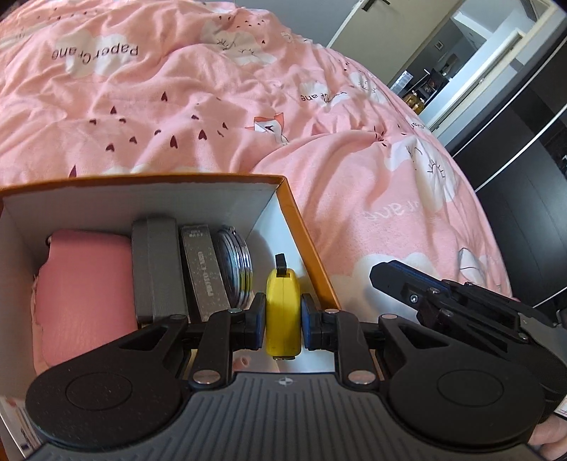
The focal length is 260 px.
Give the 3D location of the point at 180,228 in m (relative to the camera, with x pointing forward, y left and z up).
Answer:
(0.197, 0.082, 0.007)

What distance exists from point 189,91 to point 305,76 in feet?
1.097

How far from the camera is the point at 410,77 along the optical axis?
3.517 m

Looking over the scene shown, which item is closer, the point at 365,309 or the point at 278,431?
the point at 278,431

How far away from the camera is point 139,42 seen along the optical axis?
315 millimetres

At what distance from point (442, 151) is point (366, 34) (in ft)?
5.003

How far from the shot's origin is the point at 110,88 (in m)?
0.262

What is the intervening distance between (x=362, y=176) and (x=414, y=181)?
0.250ft

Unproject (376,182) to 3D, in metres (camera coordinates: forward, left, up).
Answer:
(0.293, -0.108, 0.063)

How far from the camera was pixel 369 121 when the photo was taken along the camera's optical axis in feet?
1.800

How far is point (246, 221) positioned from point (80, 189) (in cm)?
13.8

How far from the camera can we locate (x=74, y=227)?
5.74 inches

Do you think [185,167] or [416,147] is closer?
[185,167]

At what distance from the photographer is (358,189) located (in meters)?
0.281

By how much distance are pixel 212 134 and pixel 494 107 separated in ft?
6.650

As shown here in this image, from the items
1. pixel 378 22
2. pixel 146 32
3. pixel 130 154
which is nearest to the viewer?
pixel 130 154

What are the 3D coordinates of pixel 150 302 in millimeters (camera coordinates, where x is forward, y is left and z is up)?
(145, 83, -41)

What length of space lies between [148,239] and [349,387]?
0.510 ft

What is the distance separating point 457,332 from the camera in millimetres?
102

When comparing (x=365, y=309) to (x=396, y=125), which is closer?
(x=365, y=309)

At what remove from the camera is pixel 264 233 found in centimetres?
22.0

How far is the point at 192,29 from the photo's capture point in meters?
0.393

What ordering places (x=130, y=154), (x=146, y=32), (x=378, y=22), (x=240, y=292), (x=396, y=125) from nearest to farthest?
1. (x=240, y=292)
2. (x=130, y=154)
3. (x=146, y=32)
4. (x=396, y=125)
5. (x=378, y=22)
